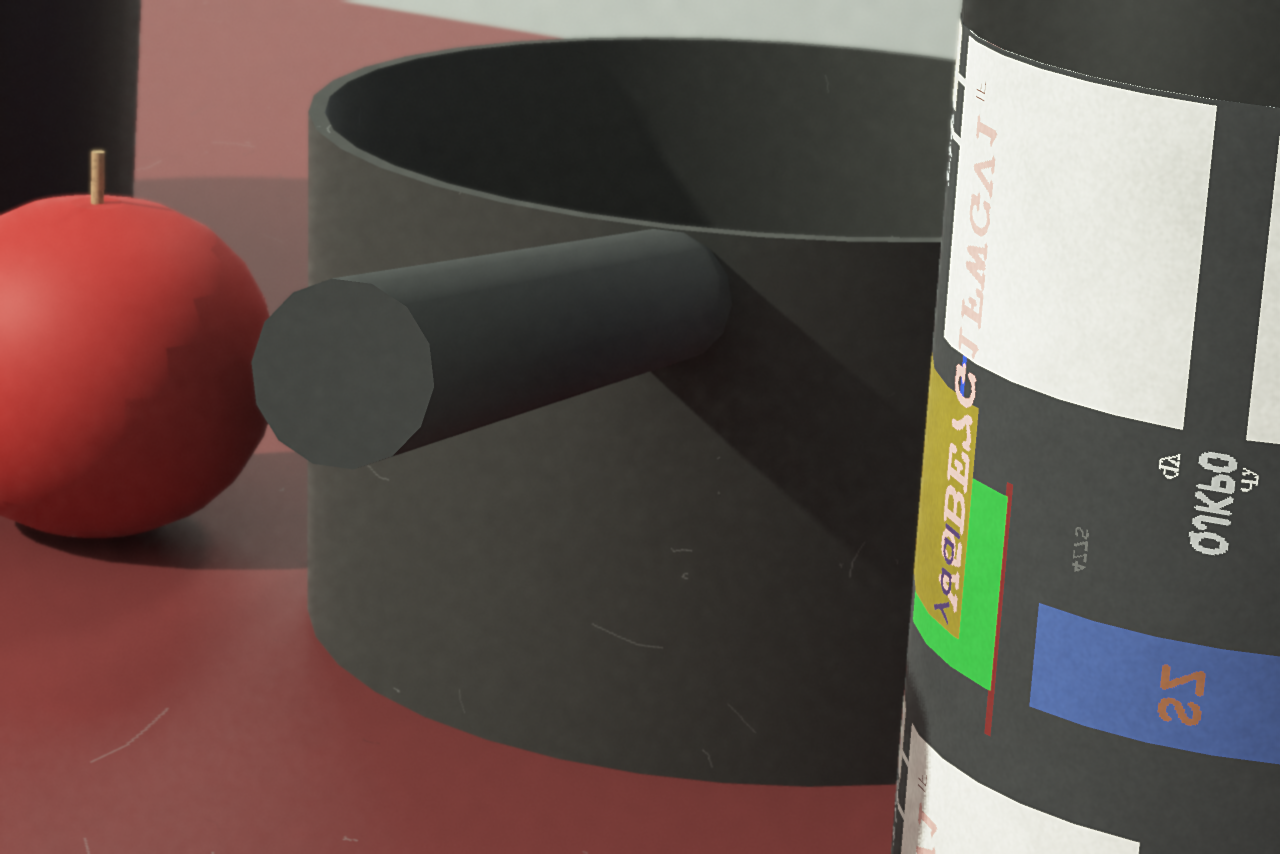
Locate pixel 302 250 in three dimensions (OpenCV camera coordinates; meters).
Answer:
(-0.088, -0.046, 0.917)

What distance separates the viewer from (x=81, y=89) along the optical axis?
30.27 inches

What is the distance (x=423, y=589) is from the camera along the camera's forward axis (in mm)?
605

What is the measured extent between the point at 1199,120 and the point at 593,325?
11.7 cm

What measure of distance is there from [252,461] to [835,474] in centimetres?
20.5

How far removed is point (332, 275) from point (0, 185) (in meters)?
0.161

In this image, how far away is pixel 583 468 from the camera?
579 mm

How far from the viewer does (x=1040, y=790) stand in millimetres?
411

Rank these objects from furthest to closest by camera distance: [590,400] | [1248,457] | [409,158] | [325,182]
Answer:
[409,158] → [325,182] → [590,400] → [1248,457]

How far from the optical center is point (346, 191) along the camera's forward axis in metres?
0.604

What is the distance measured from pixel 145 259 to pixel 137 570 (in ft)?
0.197

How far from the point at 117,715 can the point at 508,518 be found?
77 millimetres

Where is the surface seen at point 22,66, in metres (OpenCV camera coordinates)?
(-0.131, -0.077, 0.748)

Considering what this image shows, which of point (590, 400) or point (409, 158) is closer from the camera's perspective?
point (590, 400)

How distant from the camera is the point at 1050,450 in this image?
401mm

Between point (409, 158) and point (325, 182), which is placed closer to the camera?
point (325, 182)

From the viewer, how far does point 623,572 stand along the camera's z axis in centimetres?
58.2

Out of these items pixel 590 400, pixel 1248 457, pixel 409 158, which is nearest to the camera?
pixel 1248 457

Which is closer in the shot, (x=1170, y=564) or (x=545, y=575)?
(x=1170, y=564)

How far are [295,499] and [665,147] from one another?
0.105m

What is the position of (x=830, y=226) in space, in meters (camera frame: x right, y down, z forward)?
(0.039, -0.041, 0.728)

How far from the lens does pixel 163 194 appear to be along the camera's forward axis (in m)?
0.968

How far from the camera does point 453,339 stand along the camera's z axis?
1.343 feet
